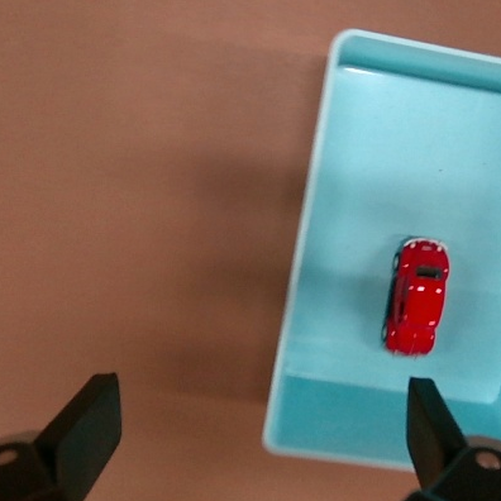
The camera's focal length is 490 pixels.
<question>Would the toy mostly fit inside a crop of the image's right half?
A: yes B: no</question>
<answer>A</answer>
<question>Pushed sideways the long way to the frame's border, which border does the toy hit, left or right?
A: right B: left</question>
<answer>B</answer>
